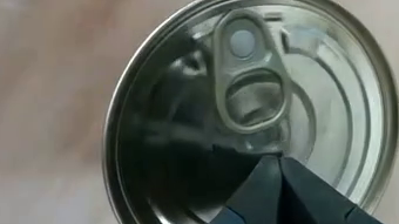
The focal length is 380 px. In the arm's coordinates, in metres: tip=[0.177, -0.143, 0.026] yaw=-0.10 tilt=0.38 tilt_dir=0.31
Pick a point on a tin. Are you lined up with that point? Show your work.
Tin: at (249, 131)
Spot straight below the gripper: (246, 148)
Error right in the image ≈ 0.000 m
Error up in the image ≈ 0.006 m
Image right, in the arm's axes = (cos(yaw), sin(yaw)) = (cos(-0.10), sin(-0.10)) = (0.995, -0.100)
Image up, in the arm's axes = (-sin(yaw), cos(yaw)) = (0.100, 0.995)
Move = error right × image right + error up × image up = 0.000 × (0.995, -0.100) + 0.006 × (0.100, 0.995) = (0.001, 0.006) m
Goal = tip + move = (0.177, -0.143) + (0.001, 0.006) = (0.178, -0.137) m
Distance to move = √(0.001² + 0.006²) = 0.006 m
Lined up (within 0.02 m)? 0.006 < 0.02, so yes
